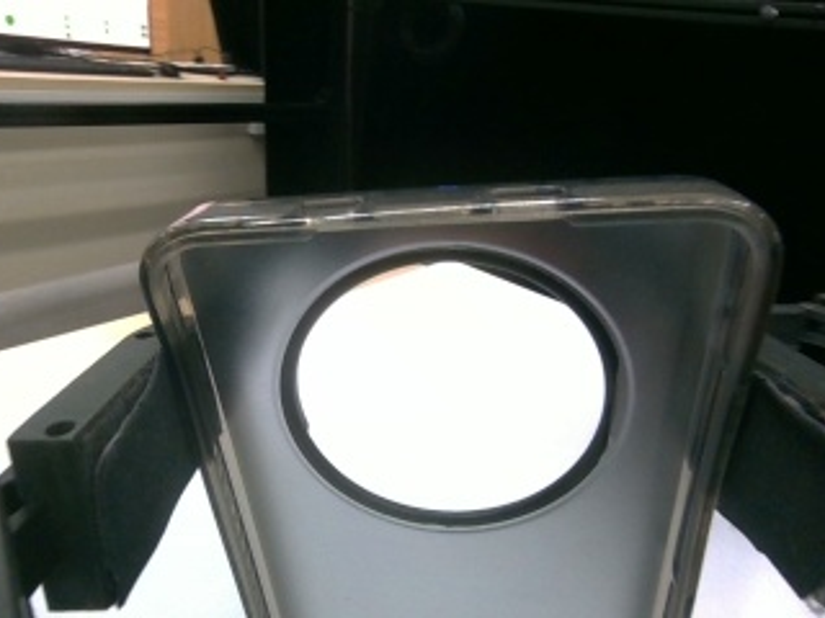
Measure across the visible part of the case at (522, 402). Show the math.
Physical size ~ 7.5 cm
Endpoints: (192, 416), (738, 394)
Apparent size = sqrt((738 - 192)**2 + (416 - 394)**2) = 546 px
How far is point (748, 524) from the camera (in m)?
0.077
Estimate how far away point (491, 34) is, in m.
1.373
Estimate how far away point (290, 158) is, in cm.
144.5
